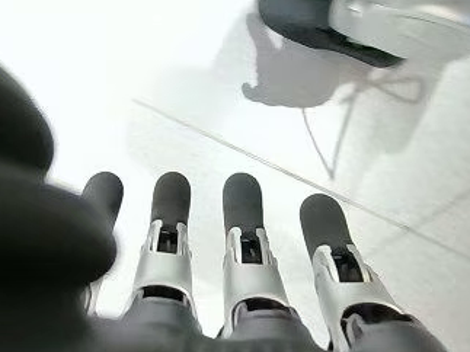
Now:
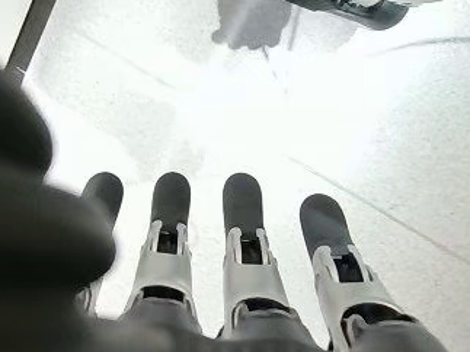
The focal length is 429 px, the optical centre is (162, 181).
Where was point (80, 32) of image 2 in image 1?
out of view
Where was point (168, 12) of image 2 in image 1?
out of view
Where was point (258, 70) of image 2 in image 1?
[143, 32]
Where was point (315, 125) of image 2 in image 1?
[204, 81]
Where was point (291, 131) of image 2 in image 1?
[182, 90]
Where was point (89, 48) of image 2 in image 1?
out of view
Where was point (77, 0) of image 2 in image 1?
out of view
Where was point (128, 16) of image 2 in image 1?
out of view
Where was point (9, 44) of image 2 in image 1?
out of view
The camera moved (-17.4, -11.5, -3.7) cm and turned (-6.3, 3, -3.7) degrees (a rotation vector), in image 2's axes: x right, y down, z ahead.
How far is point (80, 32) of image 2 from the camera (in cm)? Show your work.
Same point in image 1: out of view, so can't triangulate
Depth ≈ 63.7 cm
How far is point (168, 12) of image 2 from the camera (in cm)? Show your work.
Same point in image 1: out of view, so can't triangulate
Depth ≈ 60.4 cm
